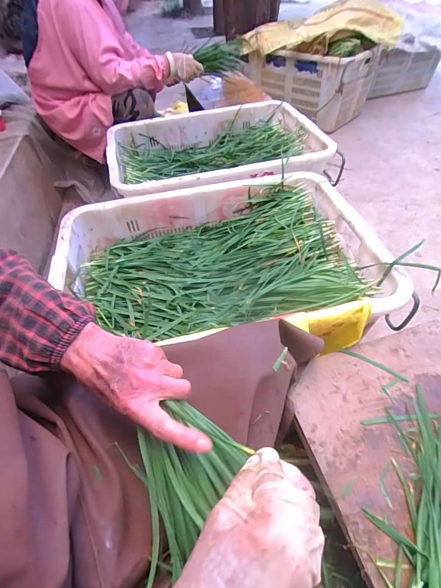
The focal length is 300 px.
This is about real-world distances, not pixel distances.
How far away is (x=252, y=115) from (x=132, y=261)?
809 mm

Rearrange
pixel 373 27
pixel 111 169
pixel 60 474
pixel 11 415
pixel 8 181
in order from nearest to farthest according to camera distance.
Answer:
pixel 11 415, pixel 60 474, pixel 111 169, pixel 8 181, pixel 373 27

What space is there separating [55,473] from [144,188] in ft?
2.275

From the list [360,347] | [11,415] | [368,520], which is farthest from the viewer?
[360,347]

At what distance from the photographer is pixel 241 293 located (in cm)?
68.1

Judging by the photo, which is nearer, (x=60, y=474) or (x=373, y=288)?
(x=60, y=474)

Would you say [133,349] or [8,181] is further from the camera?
[8,181]

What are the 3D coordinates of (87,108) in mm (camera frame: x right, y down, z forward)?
(-457, -639, 1058)

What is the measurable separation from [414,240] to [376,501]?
3.456ft

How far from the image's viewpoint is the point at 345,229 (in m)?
1.196

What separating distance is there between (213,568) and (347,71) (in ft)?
6.438

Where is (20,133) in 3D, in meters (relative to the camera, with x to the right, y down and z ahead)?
(-0.728, -0.585, 1.120)

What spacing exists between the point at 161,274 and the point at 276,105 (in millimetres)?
871

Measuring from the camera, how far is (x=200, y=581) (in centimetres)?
18.6

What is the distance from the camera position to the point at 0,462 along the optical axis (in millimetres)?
220

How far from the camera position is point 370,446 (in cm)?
46.3

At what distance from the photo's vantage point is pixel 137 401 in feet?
0.988

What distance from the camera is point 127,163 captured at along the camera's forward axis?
104.6cm

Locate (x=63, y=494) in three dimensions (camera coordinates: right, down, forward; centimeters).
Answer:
(-14.0, 17.8, 27.1)

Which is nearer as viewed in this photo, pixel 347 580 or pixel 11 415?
pixel 11 415

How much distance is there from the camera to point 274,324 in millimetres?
441

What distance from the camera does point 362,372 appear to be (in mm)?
544

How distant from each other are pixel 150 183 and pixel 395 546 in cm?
86.6
